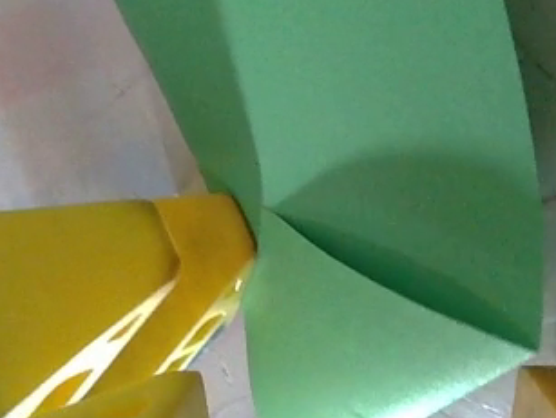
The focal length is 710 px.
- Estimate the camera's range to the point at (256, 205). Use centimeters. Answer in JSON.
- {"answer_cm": 13.4}
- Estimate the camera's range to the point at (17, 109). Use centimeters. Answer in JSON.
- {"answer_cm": 27.7}
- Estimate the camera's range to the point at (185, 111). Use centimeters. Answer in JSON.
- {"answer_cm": 14.3}
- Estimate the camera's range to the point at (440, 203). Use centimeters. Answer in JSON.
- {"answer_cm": 9.2}
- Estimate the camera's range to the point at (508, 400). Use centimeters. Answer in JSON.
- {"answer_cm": 11.0}
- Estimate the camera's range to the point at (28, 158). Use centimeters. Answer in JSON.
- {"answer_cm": 30.2}
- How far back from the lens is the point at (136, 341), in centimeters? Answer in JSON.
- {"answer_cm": 13.3}
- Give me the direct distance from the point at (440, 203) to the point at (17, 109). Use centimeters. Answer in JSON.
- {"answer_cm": 22.3}
